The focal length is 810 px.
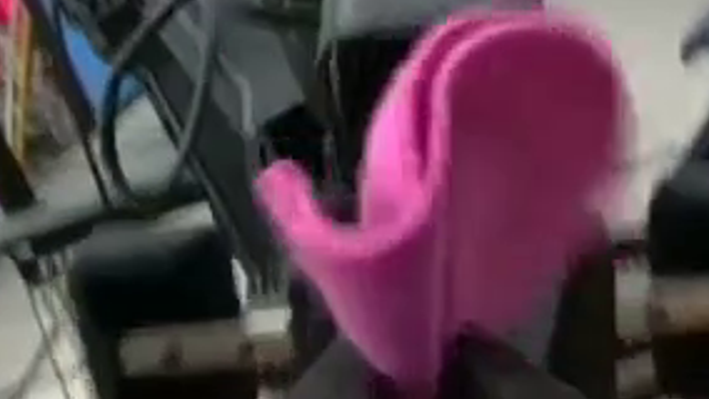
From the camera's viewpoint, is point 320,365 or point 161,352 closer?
point 320,365

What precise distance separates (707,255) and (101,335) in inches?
5.85

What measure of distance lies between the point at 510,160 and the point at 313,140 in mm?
216

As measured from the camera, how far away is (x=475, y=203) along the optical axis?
94 mm

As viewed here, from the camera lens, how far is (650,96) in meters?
3.032

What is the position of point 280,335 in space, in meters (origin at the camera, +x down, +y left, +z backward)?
(0.034, 0.019, -0.201)

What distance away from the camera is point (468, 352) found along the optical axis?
0.096 metres

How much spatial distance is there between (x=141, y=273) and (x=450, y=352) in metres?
0.118

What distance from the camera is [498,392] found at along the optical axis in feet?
0.275

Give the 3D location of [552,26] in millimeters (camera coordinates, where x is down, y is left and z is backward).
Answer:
(-19, -22, -90)

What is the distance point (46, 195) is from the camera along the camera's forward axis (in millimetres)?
1086

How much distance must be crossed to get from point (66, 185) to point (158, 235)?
3.149 ft

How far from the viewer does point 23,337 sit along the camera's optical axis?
10.945ft

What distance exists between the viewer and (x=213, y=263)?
0.664 ft

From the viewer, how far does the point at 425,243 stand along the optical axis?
84 mm

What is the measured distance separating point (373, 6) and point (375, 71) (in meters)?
0.016

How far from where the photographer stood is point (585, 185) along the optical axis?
0.324 feet

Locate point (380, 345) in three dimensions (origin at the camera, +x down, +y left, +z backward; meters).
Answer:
(0.016, -0.003, -0.089)
